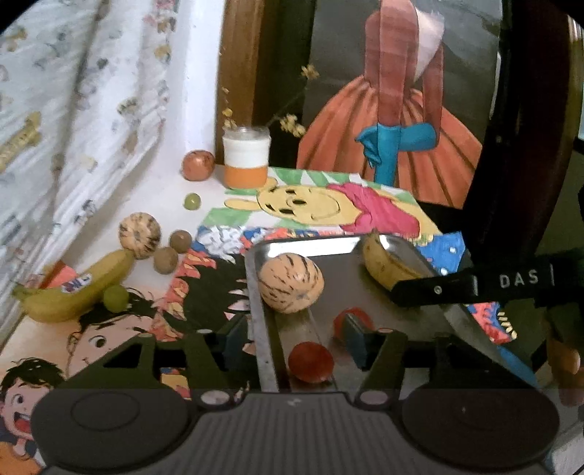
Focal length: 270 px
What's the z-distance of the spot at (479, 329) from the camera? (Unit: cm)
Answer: around 20.7 cm
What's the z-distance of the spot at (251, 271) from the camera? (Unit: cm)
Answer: around 26.6 cm
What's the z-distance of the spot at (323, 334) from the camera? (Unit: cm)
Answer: around 22.1 cm
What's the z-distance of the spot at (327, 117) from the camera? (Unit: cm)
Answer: around 68.7 cm
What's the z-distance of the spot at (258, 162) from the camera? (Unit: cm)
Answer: around 44.8 cm
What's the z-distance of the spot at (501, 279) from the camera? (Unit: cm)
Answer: around 10.2 cm
